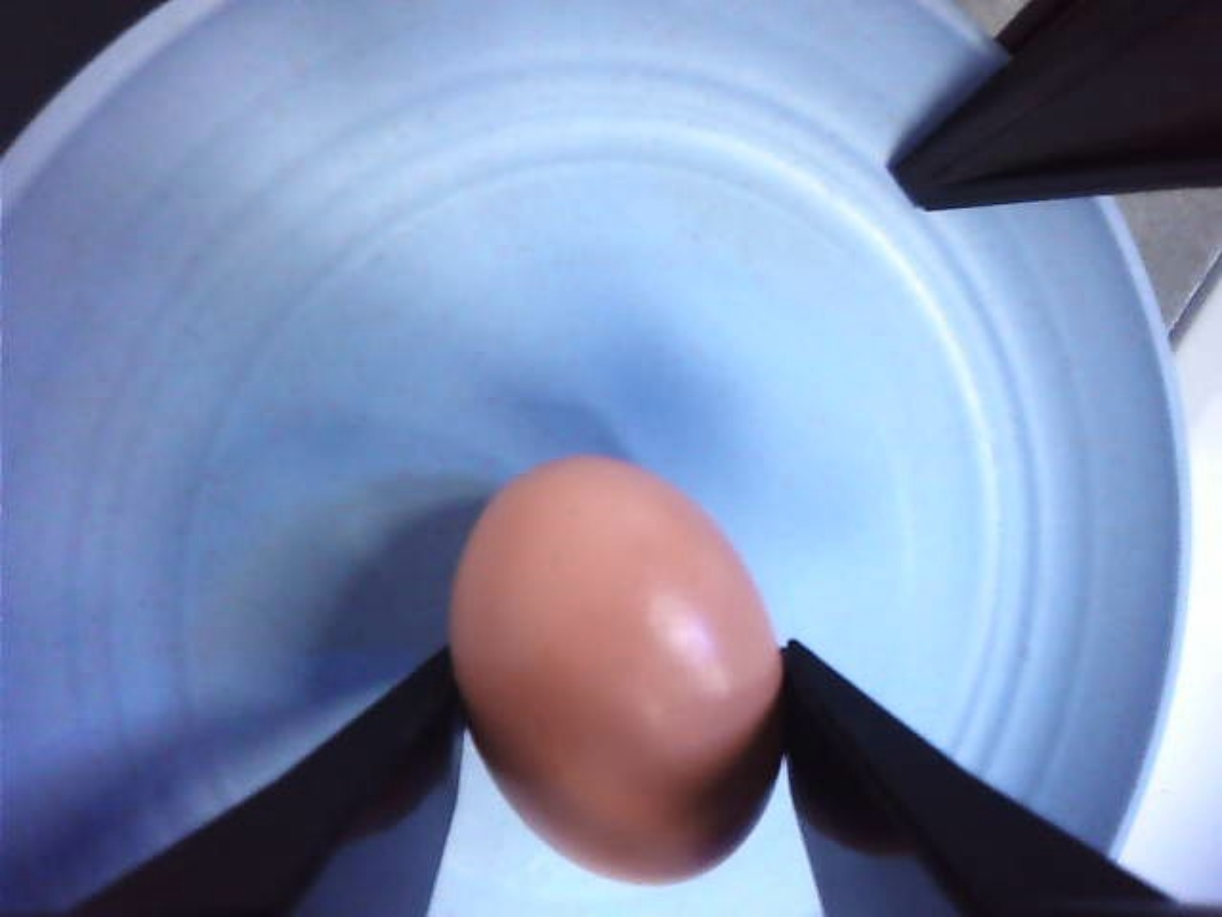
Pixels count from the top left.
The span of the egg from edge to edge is 40 millimeters.
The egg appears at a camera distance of 100 millimeters.
